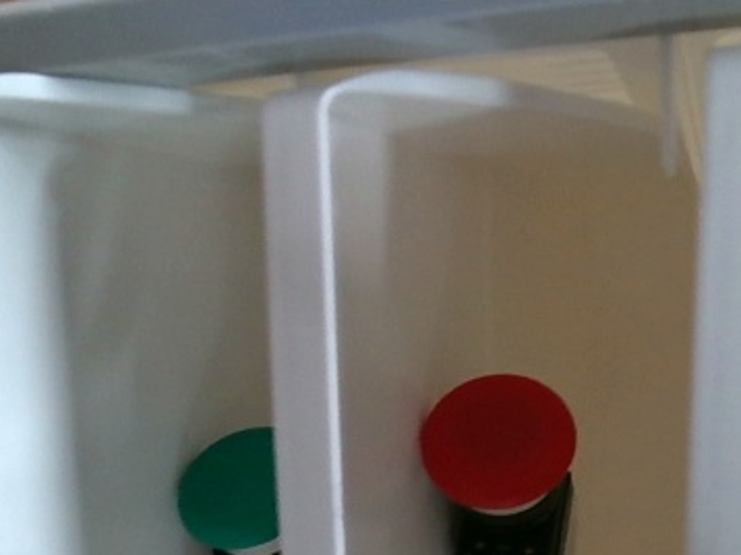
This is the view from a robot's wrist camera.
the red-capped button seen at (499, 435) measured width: 37 millimeters
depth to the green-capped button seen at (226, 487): 212 millimeters
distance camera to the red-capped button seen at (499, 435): 196 millimeters
